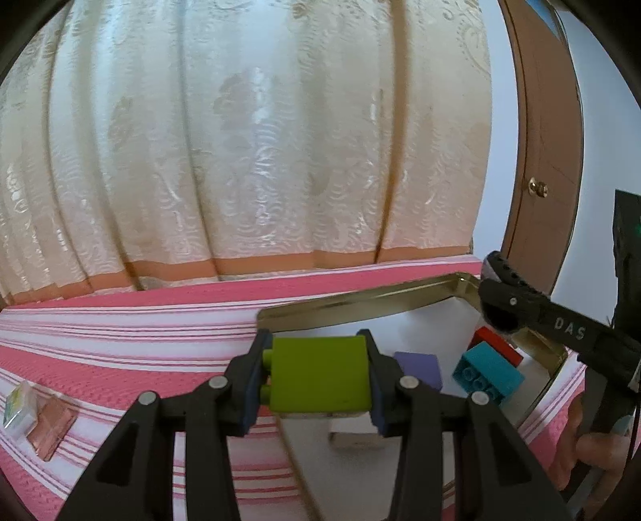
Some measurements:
1. As seen in the photo, which lies farther from the camera: pixel (474, 266) or pixel (484, 138)?
pixel (474, 266)
2. As seen in the photo, which lies farther from the camera: pixel (242, 362) or pixel (126, 132)?
pixel (126, 132)
3. How far is pixel (140, 248) from me, looking through this camera? Give it in inches. Number only.
12.4
4. Pixel (329, 178) closer than 5.4 in to the lens? Answer yes or no.
No
5. Report the depth value at pixel (279, 248). Give it in inches. Number only.
14.5
